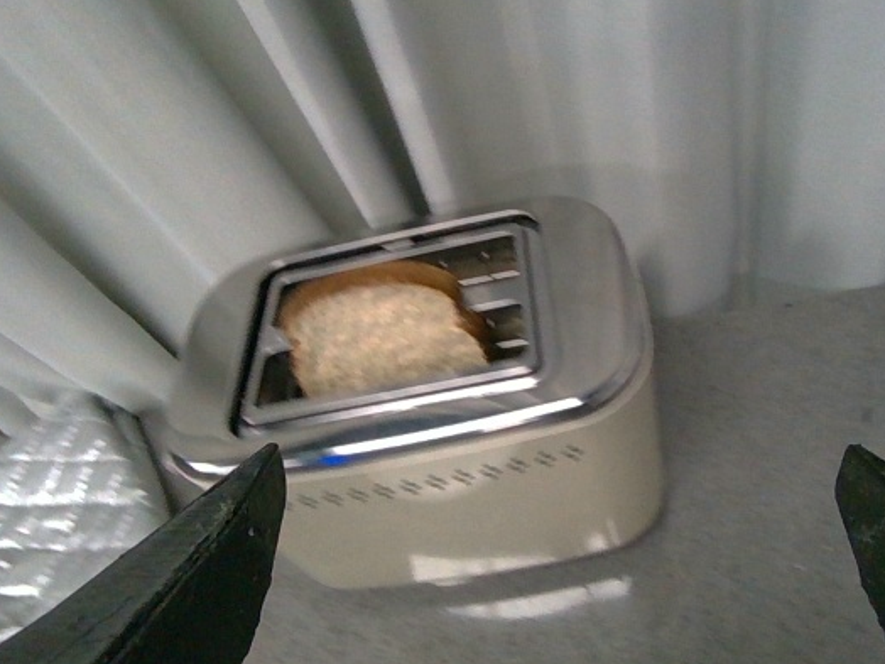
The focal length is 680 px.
In the image, the sideways direction toward the bread for the gripper is left.
In image terms, the vertical direction the bread must move to reach the toaster is down.
